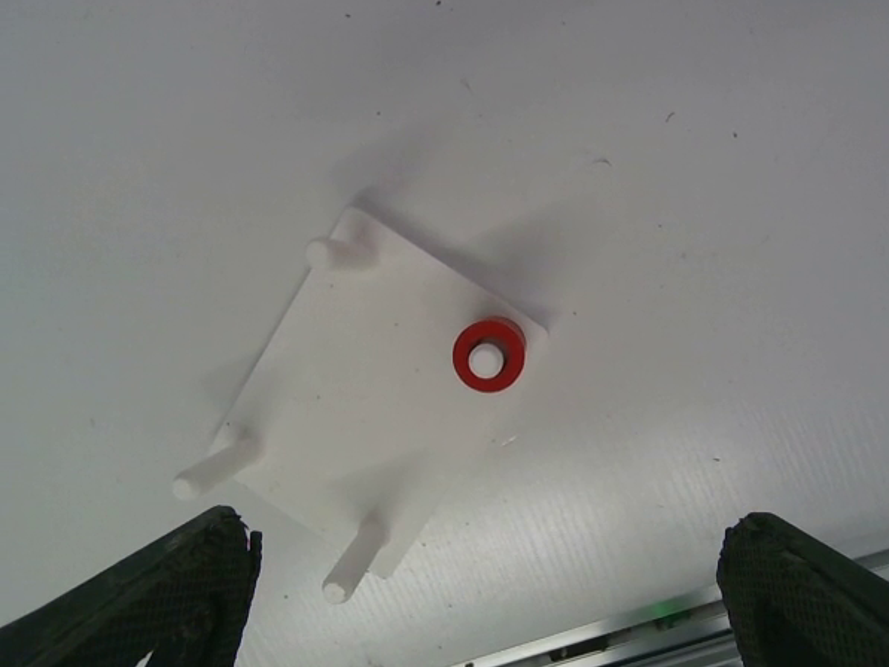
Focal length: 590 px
- How far are the gripper fingertips from the small red spring at (490, 356)?
a. 8.9 centimeters
b. 14.0 centimeters
- b
- How far is the white peg plate at (374, 401) from me, looking through this camera?
a. 30.0 centimeters
b. 57.5 centimeters
c. 110.3 centimeters
d. 15.6 centimeters
- a
- How far laterally do the gripper fingers have to travel to be aligned with the white peg plate at (374, 401)?
a. left: 5.4 centimeters
b. right: 5.4 centimeters
- a
